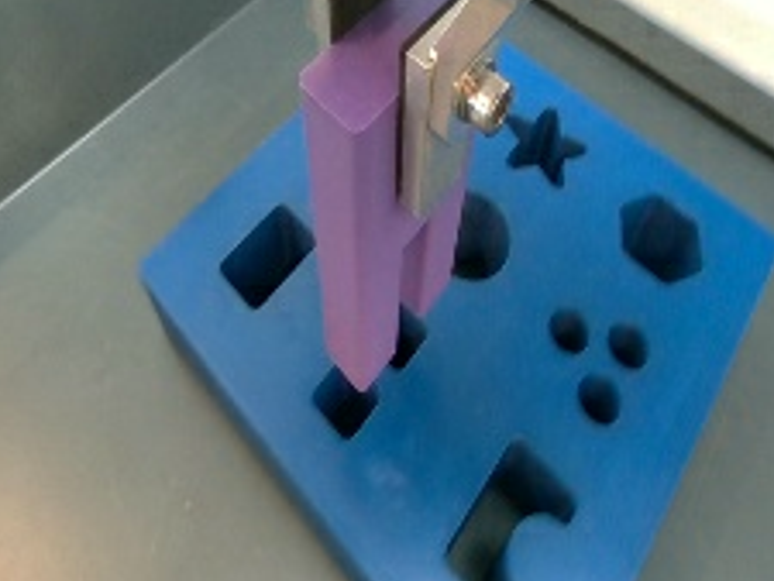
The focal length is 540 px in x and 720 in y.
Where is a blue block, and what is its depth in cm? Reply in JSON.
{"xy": [579, 397], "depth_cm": 24.0}
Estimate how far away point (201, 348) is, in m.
0.240
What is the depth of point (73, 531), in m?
0.253
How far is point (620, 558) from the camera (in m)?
0.201
